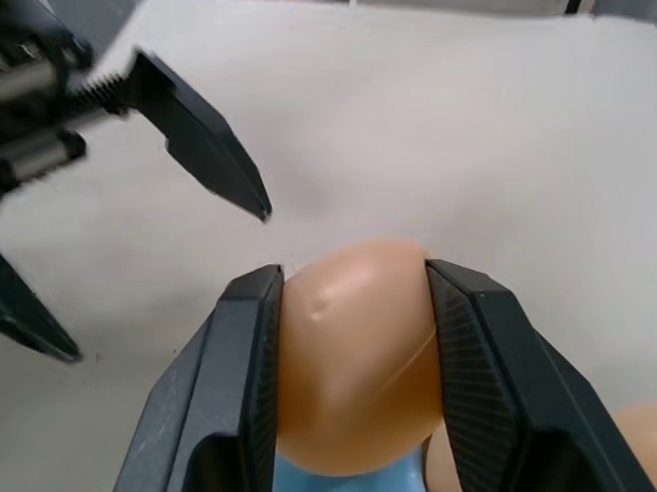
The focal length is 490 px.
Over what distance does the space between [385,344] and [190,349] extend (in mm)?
32

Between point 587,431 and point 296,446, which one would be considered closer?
point 587,431

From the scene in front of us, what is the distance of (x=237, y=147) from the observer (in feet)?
0.524

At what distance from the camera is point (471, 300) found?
77 millimetres

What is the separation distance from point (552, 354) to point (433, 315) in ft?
0.082

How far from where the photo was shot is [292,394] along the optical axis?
0.083 meters

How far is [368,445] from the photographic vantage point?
0.275 ft

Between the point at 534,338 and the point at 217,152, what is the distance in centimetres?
12.1

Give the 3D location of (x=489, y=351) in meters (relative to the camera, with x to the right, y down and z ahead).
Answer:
(0.022, 0.015, 0.067)

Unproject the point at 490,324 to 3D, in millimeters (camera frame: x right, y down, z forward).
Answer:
(23, 11, 70)

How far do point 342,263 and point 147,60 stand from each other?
0.107 meters

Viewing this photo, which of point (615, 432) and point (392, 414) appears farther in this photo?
point (392, 414)

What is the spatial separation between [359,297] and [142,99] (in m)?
0.121

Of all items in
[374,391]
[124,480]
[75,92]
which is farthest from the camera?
[75,92]

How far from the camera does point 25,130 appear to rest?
14.8cm

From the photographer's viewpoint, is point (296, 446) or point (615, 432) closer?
point (615, 432)

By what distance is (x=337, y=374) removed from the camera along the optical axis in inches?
3.16

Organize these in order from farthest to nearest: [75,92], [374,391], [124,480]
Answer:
[75,92]
[374,391]
[124,480]

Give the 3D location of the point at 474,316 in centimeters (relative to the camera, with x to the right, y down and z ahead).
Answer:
(2.2, 1.1, 7.4)

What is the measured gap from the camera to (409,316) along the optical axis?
8.6cm

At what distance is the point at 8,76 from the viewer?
129 mm

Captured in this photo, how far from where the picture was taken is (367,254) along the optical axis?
0.100 meters
